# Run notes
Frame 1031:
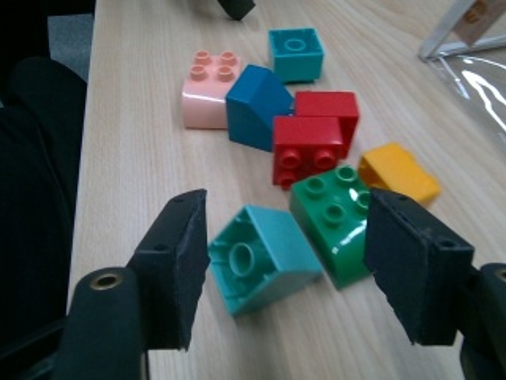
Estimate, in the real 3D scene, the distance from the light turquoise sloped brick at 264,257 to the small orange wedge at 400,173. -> around 2.7 inches
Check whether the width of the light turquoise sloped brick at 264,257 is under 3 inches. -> yes
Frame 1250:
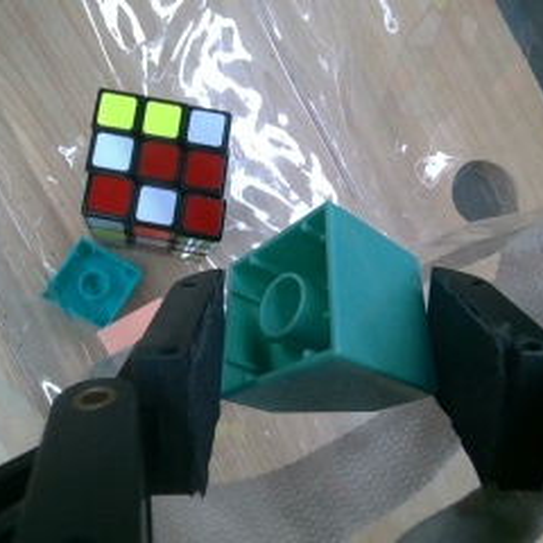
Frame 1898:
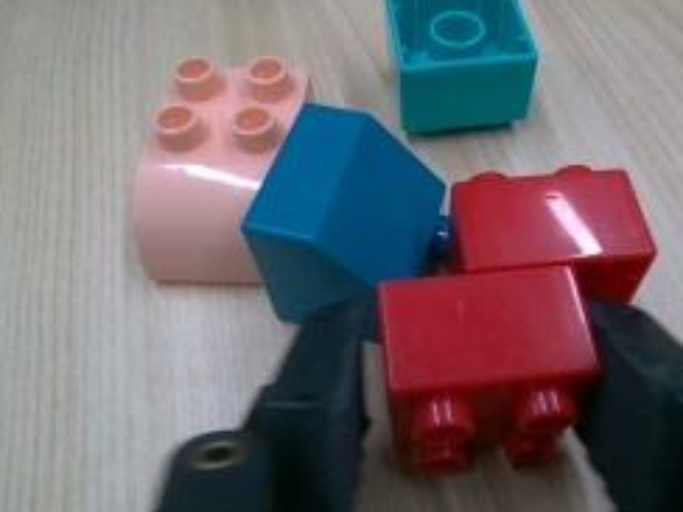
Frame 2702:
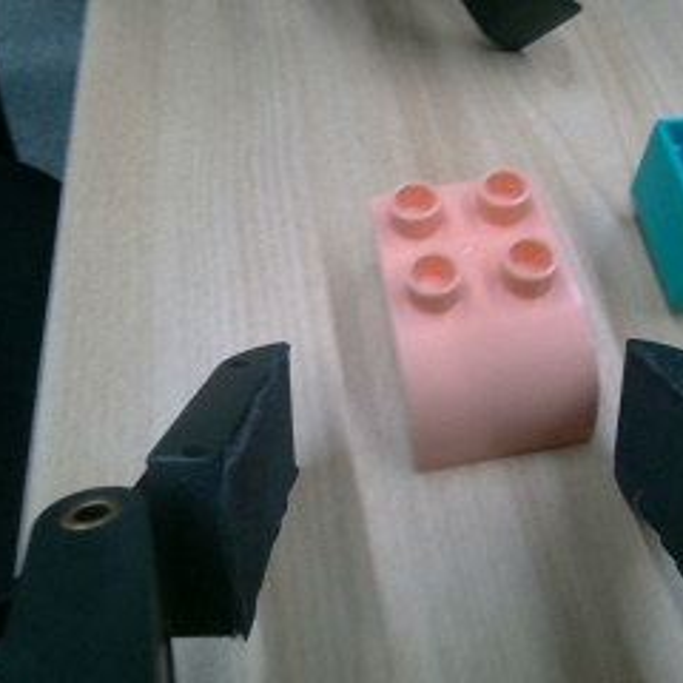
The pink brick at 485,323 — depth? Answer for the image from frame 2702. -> around 3.8 inches
